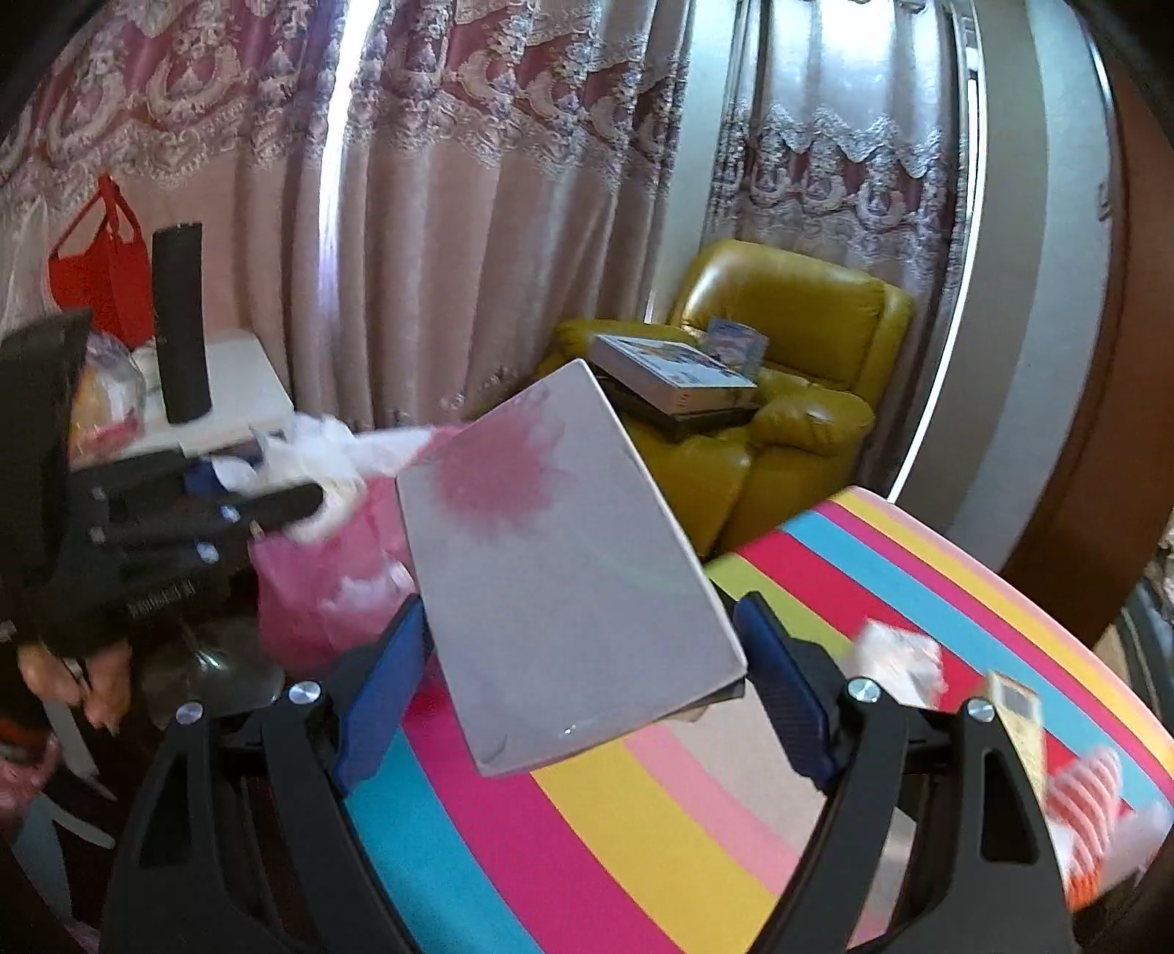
Prompt: If the camera faces along -z, as in OpenGL, which would have the smaller z coordinate, the crumpled wrapper or the pink blot?
Response: The crumpled wrapper.

Prompt: Turn the image a quarter turn anticlockwise: which of the tissue or the crumpled wrapper is then nearer the right-hand edge?
Response: The crumpled wrapper.

Prompt: After turning the picture upside down, would the crumpled wrapper end up nearer the bottom edge than the pink blot?
Response: No.

Prompt: Would the camera flash's light be weaker by the time it reached the tissue than at the pink blot?
Response: Yes.

Prompt: If the tissue swapped spots with whatever lies at the centre of the frame, would the centre item head left or right?
Response: Left.

Prompt: If the wrist camera were aimed at the tissue, which way should it pan to aim at the crumpled wrapper, right or left?
Response: Right.

